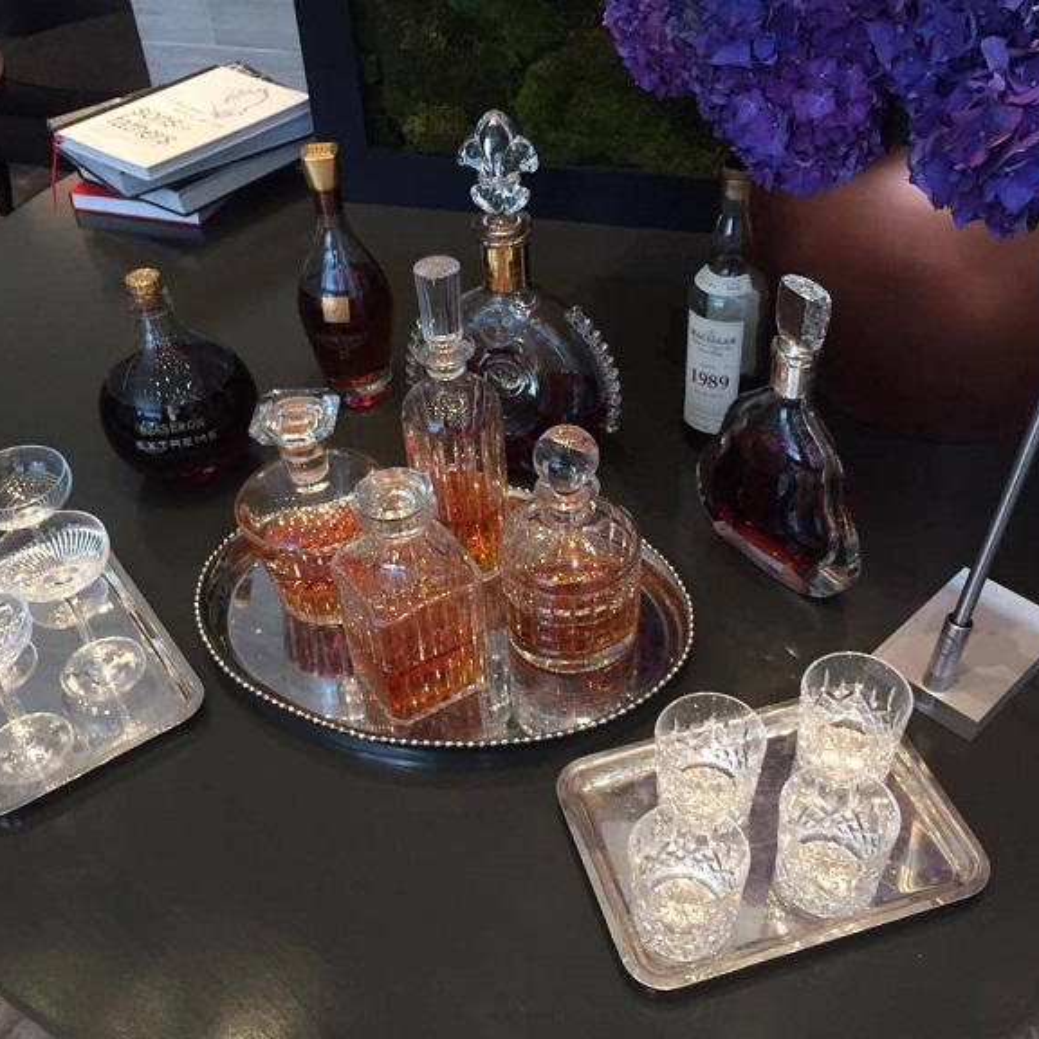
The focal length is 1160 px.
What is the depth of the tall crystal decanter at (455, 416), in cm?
80.9
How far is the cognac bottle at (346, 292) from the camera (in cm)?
97.8
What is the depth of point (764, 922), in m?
0.646
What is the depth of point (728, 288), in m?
0.849
